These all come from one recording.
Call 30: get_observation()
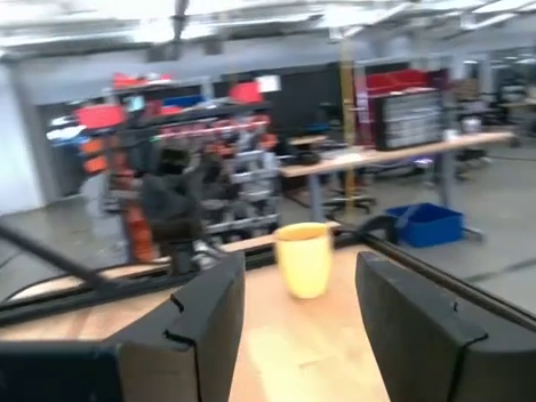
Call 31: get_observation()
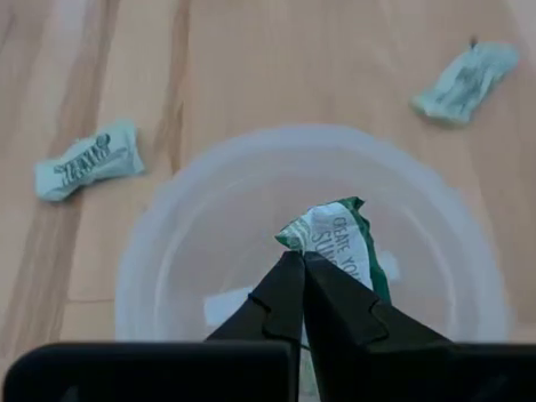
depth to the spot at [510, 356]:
0.03 m
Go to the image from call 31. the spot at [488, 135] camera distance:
0.18 m
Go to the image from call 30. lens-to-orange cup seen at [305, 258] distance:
0.55 m
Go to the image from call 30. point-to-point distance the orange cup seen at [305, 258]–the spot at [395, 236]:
0.32 m
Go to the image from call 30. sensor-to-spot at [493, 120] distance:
4.92 m
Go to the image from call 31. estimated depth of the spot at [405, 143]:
0.19 m
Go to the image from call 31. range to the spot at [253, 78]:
0.21 m
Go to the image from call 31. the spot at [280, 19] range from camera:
0.22 m
